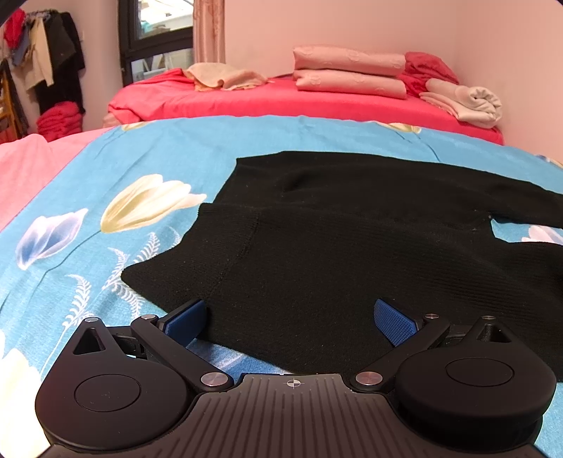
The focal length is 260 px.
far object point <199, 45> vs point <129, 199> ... point <199, 45>
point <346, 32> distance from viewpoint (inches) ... 43.4
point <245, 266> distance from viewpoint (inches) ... 6.1
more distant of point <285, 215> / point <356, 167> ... point <356, 167>
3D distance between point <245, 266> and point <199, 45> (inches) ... 63.3
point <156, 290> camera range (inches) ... 5.6
